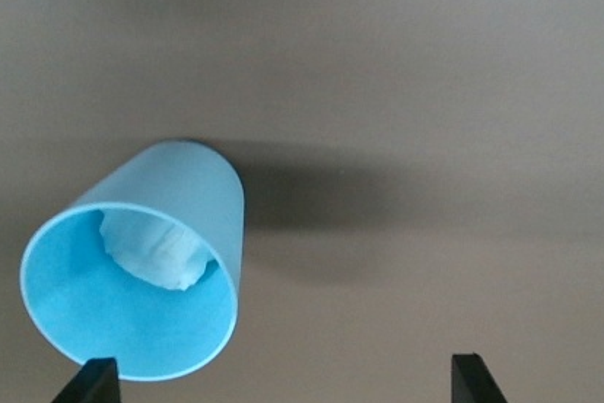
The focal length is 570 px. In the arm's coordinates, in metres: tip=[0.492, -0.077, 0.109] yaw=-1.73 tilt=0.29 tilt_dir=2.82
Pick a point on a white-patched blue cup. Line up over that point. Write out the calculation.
White-patched blue cup: at (92, 308)
Spot straight below the gripper: (309, 190)
Error right in the picture ≈ -0.087 m
Error up in the picture ≈ -0.028 m
Picture right, in the arm's axes = (cos(yaw), sin(yaw)) = (cos(-1.73), sin(-1.73)) = (-0.159, -0.987)
Picture up, in the arm's axes = (-sin(yaw), cos(yaw)) = (0.987, -0.159)
Move = error right × picture right + error up × picture up = -0.087 × (-0.159, -0.987) + (-0.028) × (0.987, -0.159) = (-0.014, 0.090) m
Goal = tip + move = (0.492, -0.077) + (-0.014, 0.090) = (0.478, 0.013) m
Distance to move = √((-0.014)² + 0.090²) = 0.091 m
Lined up to begin with (within 0.02 m)? 0.091 ≥ 0.02, so no
